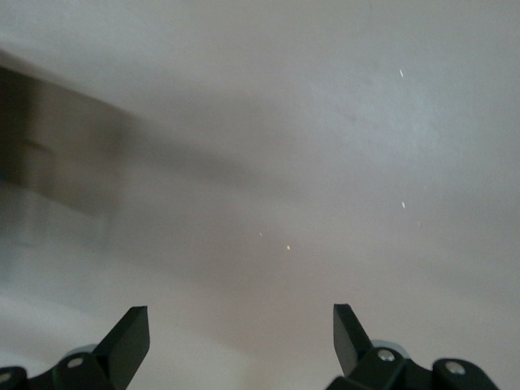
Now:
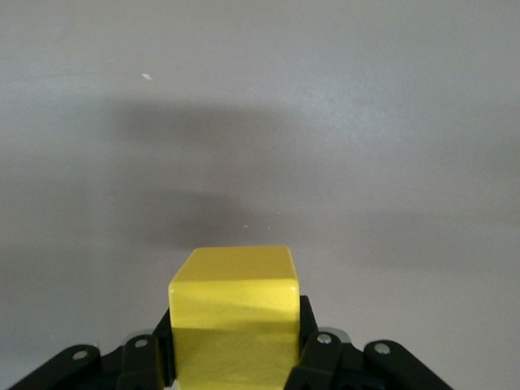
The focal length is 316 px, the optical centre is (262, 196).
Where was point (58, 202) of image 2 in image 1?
[304, 145]
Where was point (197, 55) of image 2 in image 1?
[440, 70]
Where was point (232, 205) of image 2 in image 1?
[424, 175]
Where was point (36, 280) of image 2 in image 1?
[265, 195]
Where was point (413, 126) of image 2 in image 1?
out of view
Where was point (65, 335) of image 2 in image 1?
[269, 238]
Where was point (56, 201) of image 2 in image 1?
[303, 144]
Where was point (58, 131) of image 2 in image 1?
[325, 96]
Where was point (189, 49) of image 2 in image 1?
[436, 65]
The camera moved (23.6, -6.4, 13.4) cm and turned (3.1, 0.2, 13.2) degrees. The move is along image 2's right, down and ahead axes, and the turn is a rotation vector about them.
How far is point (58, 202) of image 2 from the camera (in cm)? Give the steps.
In image 1: (304, 145)
Lens distortion: small
Without the rotation = (304, 145) rotated by (-3.1, -0.2, -13.2) degrees = (292, 154)
Parallax in x = 292 - 58 = 234 px
Pixels from centre = 292 - 262 = 30 px
Depth = (focal length × move right - pixels from centre × move ahead) / parallax = (316 × 23.6 - 30 × 13.4) / 234 = (7457.6 - 402) / 234 = 7055.6 / 234 = 30.2 cm
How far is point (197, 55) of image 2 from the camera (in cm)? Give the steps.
In image 1: (440, 70)
Lens distortion: small
Without the rotation = (440, 70) rotated by (-3.1, -0.2, -13.2) degrees = (404, 54)
Parallax in x = 404 - 197 = 207 px
Pixels from centre = 404 - 262 = 142 px
Depth = (focal length × move right - pixels from centre × move ahead) / parallax = (316 × 23.6 - 142 × 13.4) / 207 = (7457.6 - 1902.8) / 207 = 5554.8 / 207 = 26.8 cm
